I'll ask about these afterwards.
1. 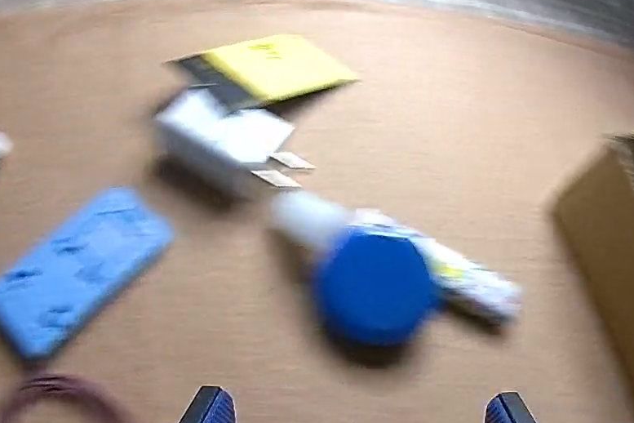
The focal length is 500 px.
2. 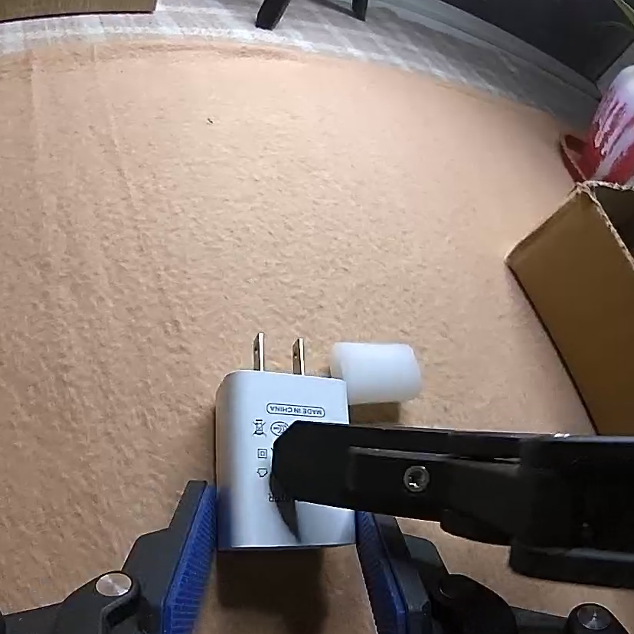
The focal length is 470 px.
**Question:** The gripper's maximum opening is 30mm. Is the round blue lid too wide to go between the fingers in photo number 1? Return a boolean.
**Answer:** True

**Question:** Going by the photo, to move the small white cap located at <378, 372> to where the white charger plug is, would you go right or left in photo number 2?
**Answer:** Left

